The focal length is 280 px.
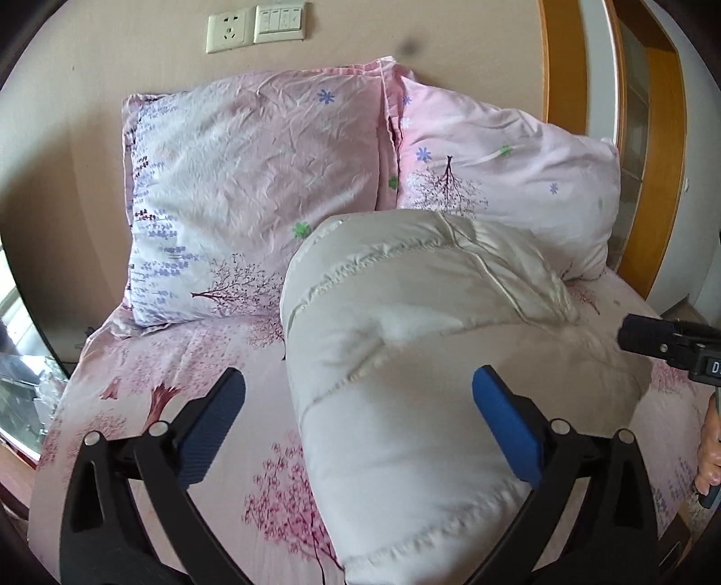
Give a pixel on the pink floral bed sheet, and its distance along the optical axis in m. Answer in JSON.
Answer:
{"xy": [149, 386], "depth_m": 0.264}

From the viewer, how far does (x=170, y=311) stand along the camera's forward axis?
13.34 inches

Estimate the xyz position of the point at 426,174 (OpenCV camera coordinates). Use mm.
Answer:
(100, -179, 375)

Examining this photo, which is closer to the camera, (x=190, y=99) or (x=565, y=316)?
(x=565, y=316)

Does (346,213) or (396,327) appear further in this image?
(346,213)

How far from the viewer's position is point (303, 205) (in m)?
0.35

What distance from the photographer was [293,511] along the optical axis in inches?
6.84

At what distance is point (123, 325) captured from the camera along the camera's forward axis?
332 millimetres

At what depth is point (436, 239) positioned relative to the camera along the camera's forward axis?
0.21 metres

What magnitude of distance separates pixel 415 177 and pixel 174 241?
0.36 meters

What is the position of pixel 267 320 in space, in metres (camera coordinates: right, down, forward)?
(-0.127, 0.034, 0.377)

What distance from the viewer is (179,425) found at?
6.5 cm

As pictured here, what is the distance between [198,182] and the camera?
0.31 metres

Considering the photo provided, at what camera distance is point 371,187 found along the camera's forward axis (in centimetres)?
38.5

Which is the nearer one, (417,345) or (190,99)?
(417,345)

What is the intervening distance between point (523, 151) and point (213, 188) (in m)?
0.45

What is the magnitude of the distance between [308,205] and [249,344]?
197 millimetres

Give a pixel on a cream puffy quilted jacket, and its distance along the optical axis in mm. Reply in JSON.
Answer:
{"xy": [405, 341], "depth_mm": 157}

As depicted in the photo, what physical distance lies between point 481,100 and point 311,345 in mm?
520
